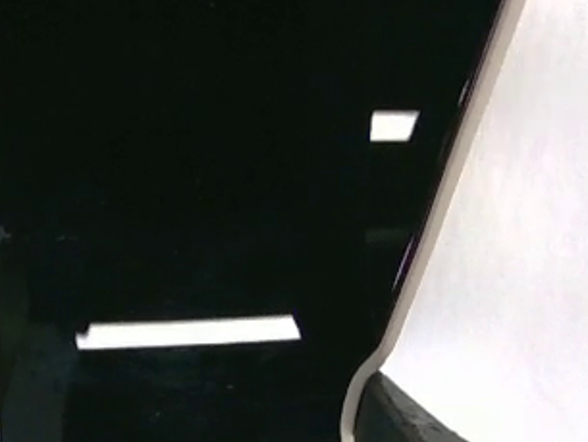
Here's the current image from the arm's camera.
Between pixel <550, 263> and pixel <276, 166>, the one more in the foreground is pixel <276, 166>.
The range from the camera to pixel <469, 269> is 139 millimetres.
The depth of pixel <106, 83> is 102 millimetres.
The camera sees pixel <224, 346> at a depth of 126 millimetres.
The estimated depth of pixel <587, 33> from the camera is 117 millimetres.
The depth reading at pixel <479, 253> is 137 millimetres.
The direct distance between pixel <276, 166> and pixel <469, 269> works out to 46 millimetres.
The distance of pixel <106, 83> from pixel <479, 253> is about 71 millimetres.
